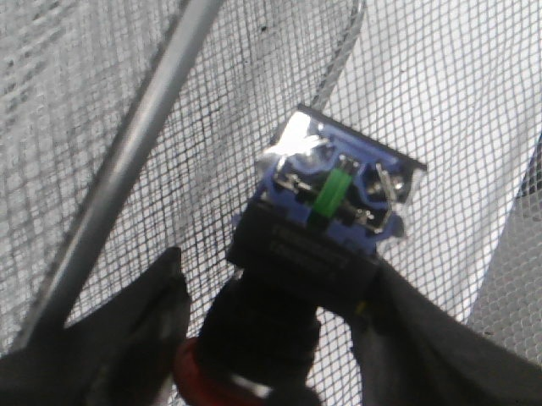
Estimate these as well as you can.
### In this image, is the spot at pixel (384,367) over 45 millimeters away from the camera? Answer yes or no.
yes

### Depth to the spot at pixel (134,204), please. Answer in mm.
231

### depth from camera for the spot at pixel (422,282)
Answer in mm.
238

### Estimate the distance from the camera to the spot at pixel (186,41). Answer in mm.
76

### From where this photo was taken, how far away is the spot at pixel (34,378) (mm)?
60

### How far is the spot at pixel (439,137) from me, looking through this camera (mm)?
243

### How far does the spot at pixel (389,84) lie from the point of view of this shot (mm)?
244

